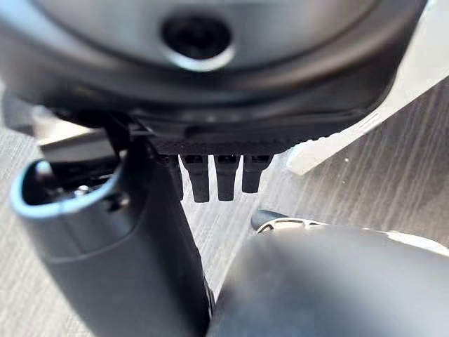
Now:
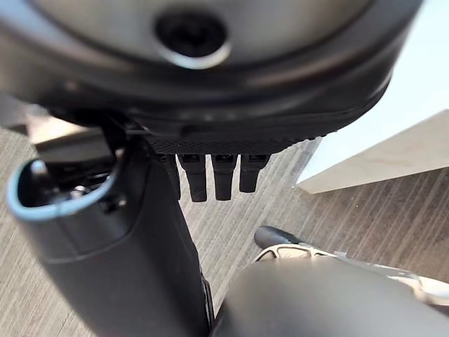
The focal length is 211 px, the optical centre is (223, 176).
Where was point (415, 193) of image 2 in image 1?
[394, 164]
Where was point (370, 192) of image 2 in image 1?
[354, 168]
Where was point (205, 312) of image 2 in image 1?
on the gripper
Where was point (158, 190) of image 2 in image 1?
on the gripper
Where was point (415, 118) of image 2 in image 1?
hidden
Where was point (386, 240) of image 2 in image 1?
[374, 211]
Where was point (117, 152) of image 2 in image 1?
on the gripper
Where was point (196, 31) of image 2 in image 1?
on the gripper
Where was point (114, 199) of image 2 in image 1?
on the gripper
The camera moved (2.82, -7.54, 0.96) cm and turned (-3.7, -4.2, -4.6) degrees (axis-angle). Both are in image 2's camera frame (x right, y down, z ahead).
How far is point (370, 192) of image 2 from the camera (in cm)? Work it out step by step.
Same point in image 1: (354, 168)
Lens distortion: small
With the camera's turn undone = (354, 168) rotated by (3.7, 4.2, 4.6) degrees = (378, 165)
Shift in y = 165 - 192 = -27 px
Pixels from centre = 165 - 176 = -11 px
Depth = (focal length * move down - pixels from centre * move ahead) / shift = (211 * (-7.54) - (-11) * 0.96) / (-27) = (-1590.94 - (-10.56)) / (-27) = -1580.38 / (-27) = 58.5 cm
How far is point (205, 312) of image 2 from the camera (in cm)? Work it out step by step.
Same point in image 1: it moves with the camera, so can't triangulate
Depth: about 7.7 cm
